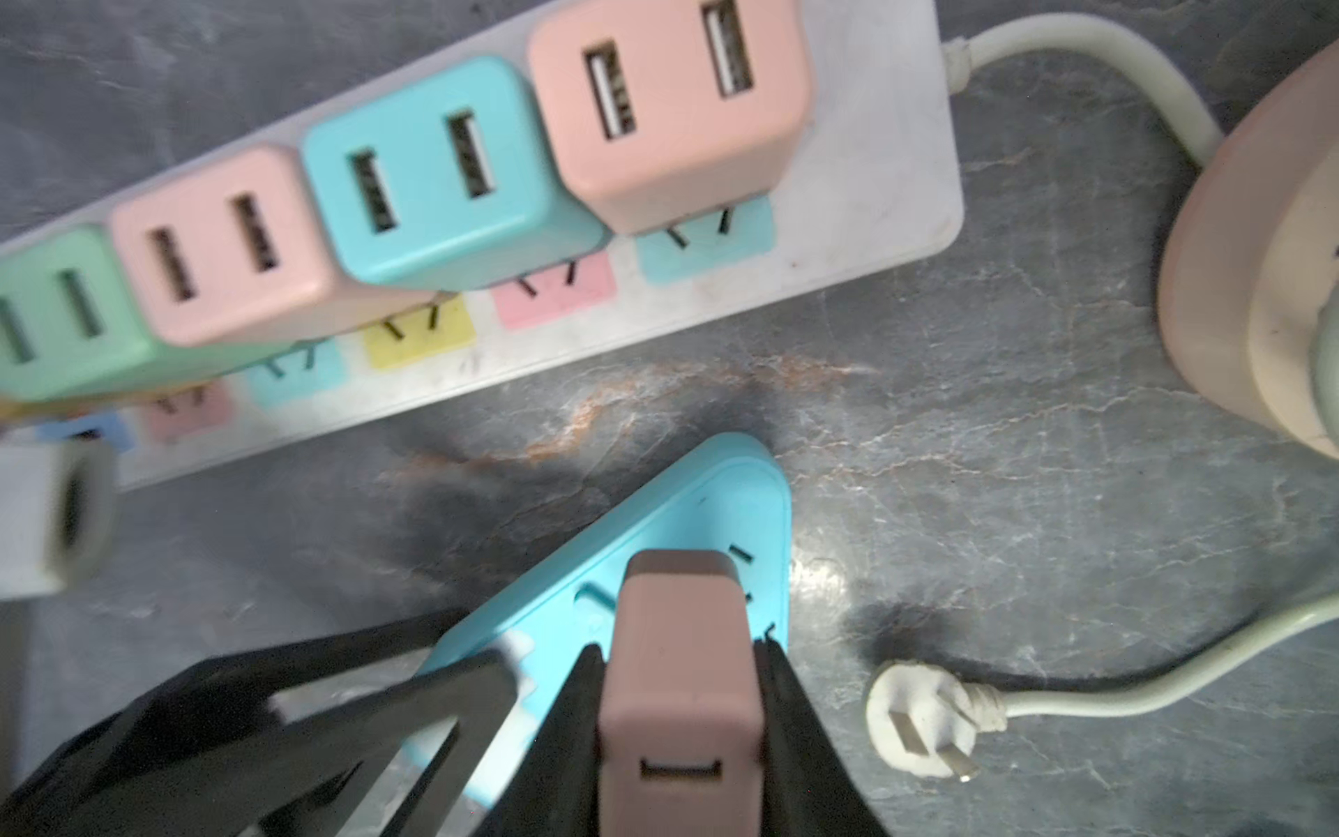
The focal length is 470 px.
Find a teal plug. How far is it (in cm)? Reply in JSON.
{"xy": [443, 199], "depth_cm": 7.8}
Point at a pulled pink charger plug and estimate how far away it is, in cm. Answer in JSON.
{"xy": [671, 85], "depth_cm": 7.0}
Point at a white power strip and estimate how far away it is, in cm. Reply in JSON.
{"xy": [867, 199], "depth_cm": 11.1}
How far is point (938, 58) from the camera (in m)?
0.104
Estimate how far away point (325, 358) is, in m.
0.135
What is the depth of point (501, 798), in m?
0.062
